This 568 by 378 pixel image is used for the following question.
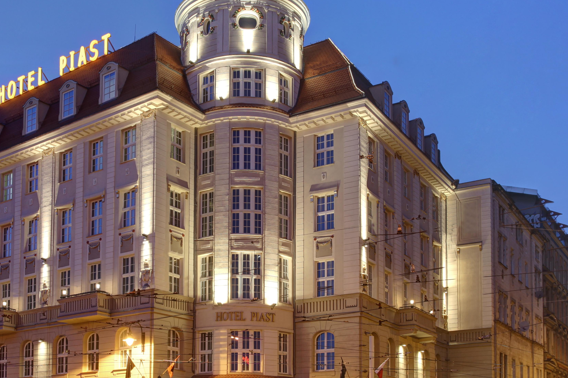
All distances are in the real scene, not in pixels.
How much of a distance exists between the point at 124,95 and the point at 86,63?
11411mm

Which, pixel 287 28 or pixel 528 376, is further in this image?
pixel 528 376

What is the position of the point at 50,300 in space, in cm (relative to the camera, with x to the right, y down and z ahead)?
(-1375, 657, 5244)

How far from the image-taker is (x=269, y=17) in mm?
54234

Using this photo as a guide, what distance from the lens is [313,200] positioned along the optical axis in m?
51.3

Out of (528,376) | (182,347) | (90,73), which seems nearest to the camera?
(182,347)

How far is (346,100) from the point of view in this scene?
166ft

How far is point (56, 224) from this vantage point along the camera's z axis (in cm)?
5347

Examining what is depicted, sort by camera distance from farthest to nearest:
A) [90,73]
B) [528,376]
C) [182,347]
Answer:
1. [528,376]
2. [90,73]
3. [182,347]

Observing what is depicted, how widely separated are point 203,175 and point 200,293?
6807mm

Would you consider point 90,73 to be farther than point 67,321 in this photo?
Yes

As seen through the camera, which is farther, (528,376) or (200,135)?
(528,376)

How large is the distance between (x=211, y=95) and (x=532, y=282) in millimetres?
38365

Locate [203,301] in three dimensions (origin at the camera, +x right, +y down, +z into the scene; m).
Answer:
(-4.40, 6.18, 49.61)

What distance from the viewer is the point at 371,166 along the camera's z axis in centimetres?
5217

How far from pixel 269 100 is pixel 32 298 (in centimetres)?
1864

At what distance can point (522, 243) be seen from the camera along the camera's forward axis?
76.7m

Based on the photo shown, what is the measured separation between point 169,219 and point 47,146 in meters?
10.9

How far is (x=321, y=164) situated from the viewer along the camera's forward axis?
51.9 metres

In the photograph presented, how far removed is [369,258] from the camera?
50039 millimetres

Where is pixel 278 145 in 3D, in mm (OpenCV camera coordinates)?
(-330, -2482, 51702)

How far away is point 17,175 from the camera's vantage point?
57.1 metres

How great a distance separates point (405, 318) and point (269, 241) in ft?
30.9
